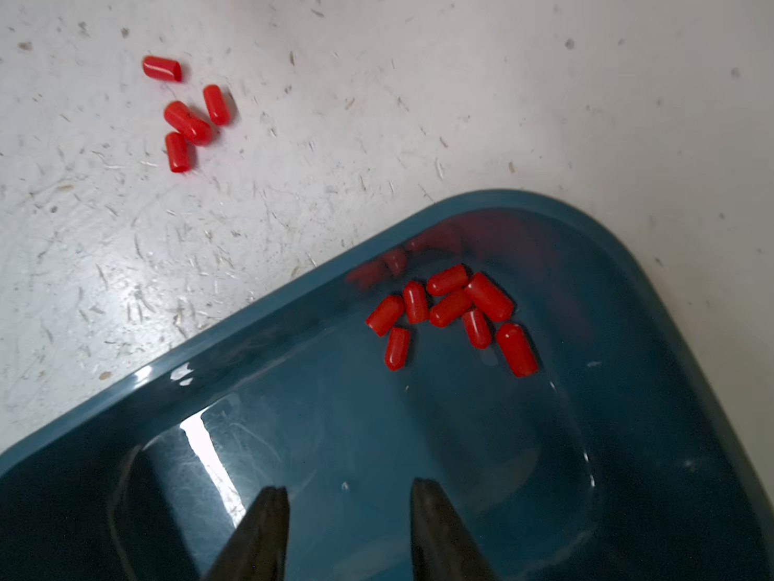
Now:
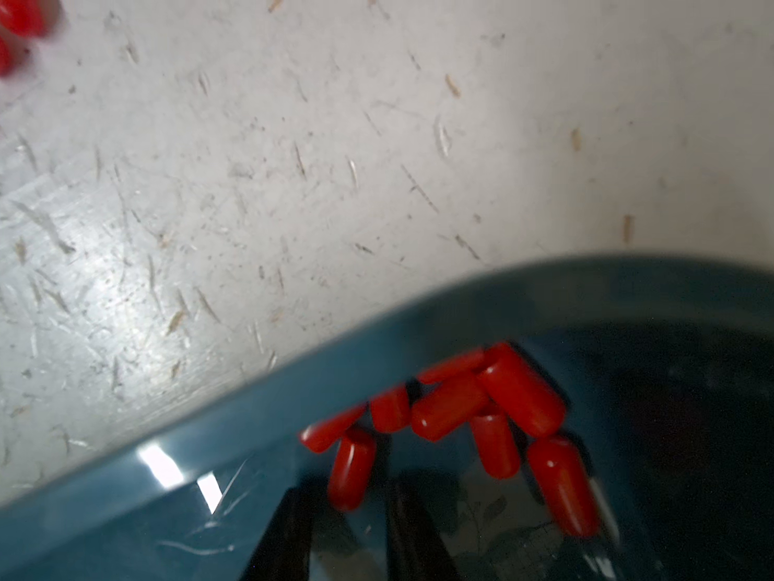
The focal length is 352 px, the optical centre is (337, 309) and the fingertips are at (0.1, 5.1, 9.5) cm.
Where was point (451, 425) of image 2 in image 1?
[451, 317]
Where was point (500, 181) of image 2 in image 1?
[470, 189]
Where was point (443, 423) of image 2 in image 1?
[447, 316]
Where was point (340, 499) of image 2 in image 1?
[391, 363]
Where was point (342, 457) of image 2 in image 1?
[389, 340]
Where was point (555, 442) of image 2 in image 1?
[509, 324]
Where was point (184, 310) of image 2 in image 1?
[299, 265]
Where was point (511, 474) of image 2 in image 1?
[485, 345]
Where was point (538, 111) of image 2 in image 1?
[490, 153]
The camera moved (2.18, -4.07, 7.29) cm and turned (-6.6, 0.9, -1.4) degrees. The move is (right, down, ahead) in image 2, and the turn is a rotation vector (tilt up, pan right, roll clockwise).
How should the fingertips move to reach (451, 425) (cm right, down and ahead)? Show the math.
Same point in image 1: (451, 317)
Lens distortion: small
Without the rotation = (451, 317) rotated by (6.6, -0.9, 1.4) degrees = (446, 279)
Parallax in y = 279 − 425 = -146 px
Pixels from centre = 279 − 309 = -30 px
Depth = (focal length × move down − pixels from centre × move ahead) ÷ parallax = (352 × (-4.07) − (-30) × 7.29) ÷ (-146) = (-1432.64 − (-218.7)) ÷ (-146) = -1213.94 ÷ (-146) = 8.3 cm
Right of the camera = (x − centre x) × depth ÷ focal length = (451 − 337) × 8.3 ÷ 352 = 2.7 cm
Down from the camera = (y − centre y) × depth ÷ focal length = (425 − 309) × 8.3 ÷ 352 = 2.7 cm
Offset = (right, down, depth) − fingertips = (2.7, 2.7, 8.3) − (0.1, 5.1, 9.5) = (2.6, -2.4, -1.2) cm
Between the fingers? no
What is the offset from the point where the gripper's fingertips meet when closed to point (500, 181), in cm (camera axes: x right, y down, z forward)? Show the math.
Same point in image 1: (470, 189)
Lens distortion: small, but non-square pixels can throw off triangulation
Depth ≈ 9.5 cm
Right of the camera ≈ 4.4 cm
Down from the camera ≈ -3.2 cm
Offset = (right, down, depth) − fingertips = (4.4, -3.2, 9.5) − (0.1, 5.1, 9.5) = (4.3, -8.3, 0.0) cm
Between the fingers? no
